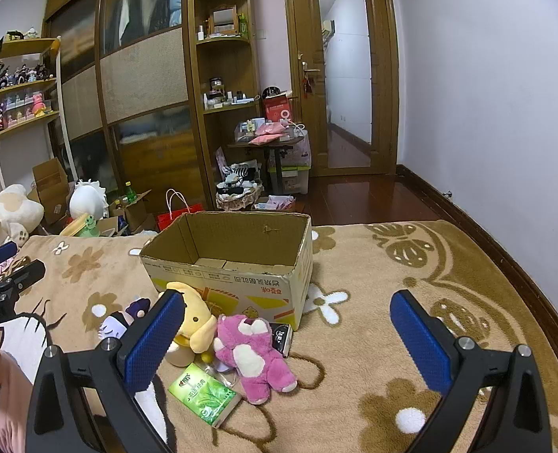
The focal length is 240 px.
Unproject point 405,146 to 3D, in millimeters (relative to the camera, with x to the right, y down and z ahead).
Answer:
(1129, -719, 1891)

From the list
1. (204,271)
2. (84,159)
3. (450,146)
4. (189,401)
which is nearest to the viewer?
(189,401)

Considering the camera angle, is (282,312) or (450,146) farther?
(450,146)

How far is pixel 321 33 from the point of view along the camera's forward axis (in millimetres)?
1471

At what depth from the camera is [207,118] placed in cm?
131.9

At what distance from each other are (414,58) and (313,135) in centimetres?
111.4

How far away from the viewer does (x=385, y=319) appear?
30.9 centimetres

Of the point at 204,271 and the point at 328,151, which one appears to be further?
the point at 328,151

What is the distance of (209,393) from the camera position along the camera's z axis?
22.3 centimetres

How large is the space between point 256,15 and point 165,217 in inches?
66.25

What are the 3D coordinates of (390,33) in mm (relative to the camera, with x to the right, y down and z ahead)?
(922, -1628, 1406)

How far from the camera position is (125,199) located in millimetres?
1247

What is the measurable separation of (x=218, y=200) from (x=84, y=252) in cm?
91.8

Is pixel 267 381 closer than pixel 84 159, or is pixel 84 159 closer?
pixel 267 381

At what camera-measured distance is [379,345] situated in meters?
0.278

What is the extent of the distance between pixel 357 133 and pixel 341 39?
2.821 feet

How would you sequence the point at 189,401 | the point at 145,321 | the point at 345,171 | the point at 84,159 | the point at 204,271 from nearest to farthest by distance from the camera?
the point at 145,321 < the point at 189,401 < the point at 204,271 < the point at 84,159 < the point at 345,171

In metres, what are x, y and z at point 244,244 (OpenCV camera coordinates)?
(-0.063, 0.032, 0.445)

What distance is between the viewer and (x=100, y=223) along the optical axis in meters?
1.006

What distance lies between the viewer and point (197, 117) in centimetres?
126.2

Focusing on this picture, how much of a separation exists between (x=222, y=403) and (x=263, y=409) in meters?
0.050

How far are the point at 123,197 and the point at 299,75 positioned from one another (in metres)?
1.553

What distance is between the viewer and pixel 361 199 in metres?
1.702
